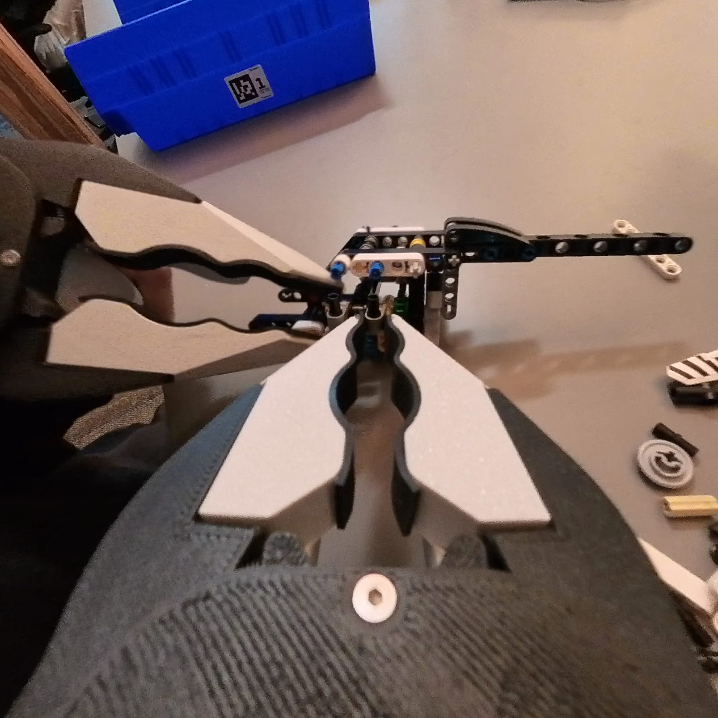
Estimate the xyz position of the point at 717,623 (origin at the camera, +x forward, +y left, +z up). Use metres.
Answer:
(0.116, -0.119, -0.087)

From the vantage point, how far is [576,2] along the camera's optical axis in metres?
0.35

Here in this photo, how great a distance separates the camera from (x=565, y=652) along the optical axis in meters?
0.04

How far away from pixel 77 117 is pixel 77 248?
6.092 feet

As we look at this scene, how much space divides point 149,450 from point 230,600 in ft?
1.05

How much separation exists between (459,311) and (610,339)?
7.7cm

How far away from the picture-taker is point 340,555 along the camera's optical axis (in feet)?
0.53

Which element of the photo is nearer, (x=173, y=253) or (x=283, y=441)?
(x=283, y=441)

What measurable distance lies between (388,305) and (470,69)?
33.1cm

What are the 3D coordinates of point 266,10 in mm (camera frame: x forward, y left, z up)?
(319, 82, 314)

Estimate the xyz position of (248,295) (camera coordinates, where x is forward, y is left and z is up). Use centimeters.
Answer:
(25.9, 7.8, 4.6)

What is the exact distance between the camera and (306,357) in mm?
107

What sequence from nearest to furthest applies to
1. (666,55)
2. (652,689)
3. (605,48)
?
1. (652,689)
2. (666,55)
3. (605,48)

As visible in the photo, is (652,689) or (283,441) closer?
(652,689)

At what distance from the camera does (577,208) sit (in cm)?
22.1

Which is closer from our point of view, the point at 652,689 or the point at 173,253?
the point at 652,689

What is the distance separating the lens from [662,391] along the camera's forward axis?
158 mm

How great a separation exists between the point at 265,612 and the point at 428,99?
15.85 inches

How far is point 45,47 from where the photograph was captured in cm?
150.9

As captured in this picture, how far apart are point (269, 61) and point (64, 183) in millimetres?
319

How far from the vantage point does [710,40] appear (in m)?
0.27

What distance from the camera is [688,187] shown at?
207 mm

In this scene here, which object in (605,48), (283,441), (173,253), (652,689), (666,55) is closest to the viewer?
(652,689)
